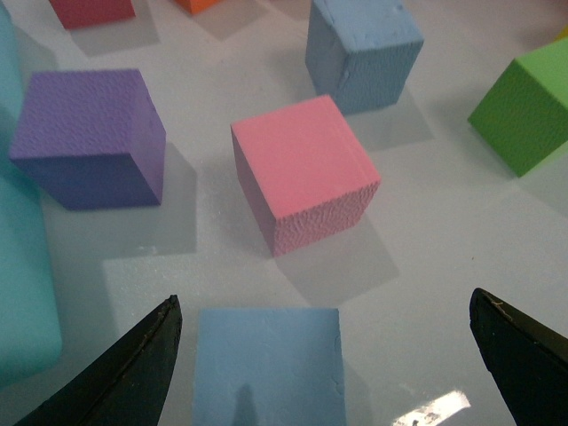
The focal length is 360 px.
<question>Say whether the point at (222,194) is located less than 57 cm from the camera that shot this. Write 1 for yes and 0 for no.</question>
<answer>1</answer>
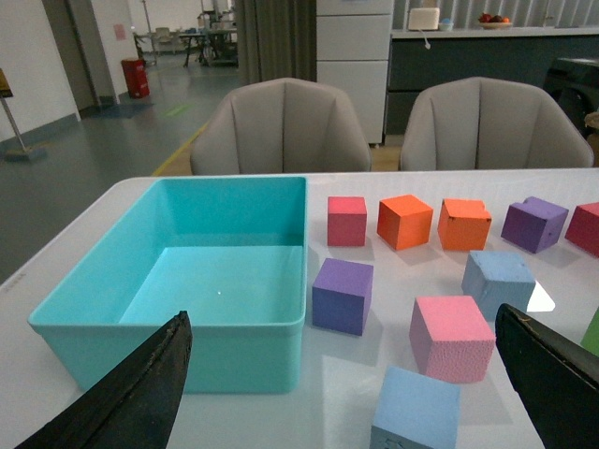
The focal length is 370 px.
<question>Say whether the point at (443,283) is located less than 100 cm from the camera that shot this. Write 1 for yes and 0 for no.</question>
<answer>1</answer>
